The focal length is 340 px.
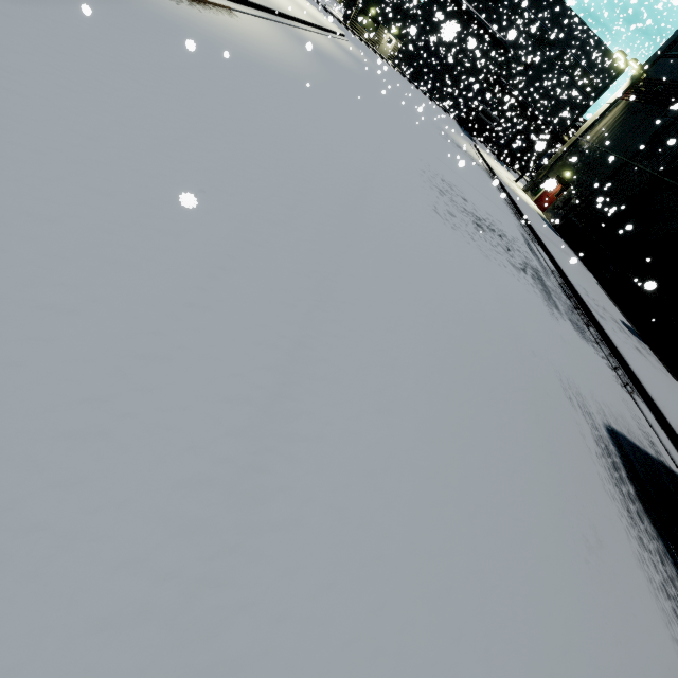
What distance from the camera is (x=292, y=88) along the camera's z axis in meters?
9.17

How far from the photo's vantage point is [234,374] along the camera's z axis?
2605mm

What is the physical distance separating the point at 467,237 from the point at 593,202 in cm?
1787

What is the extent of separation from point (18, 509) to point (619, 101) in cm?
3616

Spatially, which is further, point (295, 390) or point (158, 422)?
point (295, 390)

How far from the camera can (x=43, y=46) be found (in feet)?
13.1

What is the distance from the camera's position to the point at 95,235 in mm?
2721

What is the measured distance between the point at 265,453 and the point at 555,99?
61083 millimetres

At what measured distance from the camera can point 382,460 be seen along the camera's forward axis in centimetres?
287

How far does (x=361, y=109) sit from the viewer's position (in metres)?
12.9

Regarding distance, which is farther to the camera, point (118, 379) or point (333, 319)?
point (333, 319)

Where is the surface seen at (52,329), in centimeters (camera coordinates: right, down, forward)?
(-178, -6, 211)

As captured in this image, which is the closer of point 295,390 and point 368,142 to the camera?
point 295,390

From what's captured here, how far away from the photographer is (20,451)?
168 cm

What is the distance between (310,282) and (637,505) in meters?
5.65

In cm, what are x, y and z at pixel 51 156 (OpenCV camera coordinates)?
(-254, -161, 299)

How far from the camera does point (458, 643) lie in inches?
89.0

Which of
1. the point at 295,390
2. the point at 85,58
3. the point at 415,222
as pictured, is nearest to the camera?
the point at 295,390

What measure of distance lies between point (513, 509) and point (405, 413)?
1.44 m

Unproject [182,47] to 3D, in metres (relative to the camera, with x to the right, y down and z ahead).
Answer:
(-3.01, -5.61, 6.52)

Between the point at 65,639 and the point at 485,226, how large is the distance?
13.2 m

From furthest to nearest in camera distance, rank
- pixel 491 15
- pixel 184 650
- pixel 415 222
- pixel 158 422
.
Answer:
pixel 491 15 → pixel 415 222 → pixel 158 422 → pixel 184 650

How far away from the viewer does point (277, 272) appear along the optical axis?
3.70 meters
